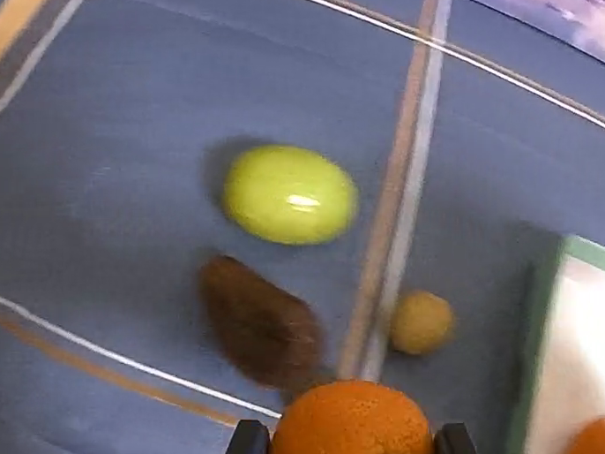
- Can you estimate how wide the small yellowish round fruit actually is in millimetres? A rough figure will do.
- Close to 25 millimetres.
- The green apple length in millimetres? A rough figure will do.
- I'd guess 54 millimetres.
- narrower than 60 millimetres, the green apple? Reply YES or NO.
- YES
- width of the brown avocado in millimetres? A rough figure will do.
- About 32 millimetres, judging by the image.
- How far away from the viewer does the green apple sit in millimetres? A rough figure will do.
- 199 millimetres.
